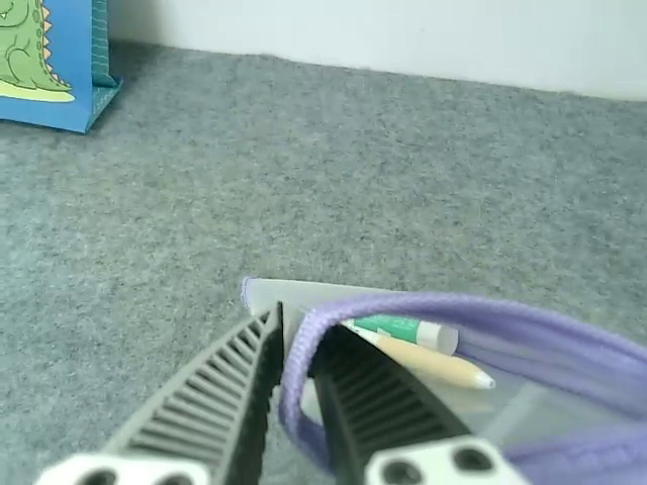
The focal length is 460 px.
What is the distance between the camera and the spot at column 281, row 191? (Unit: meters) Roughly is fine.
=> Somewhere near 0.38 meters.
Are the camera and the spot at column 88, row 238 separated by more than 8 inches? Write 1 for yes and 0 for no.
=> 1
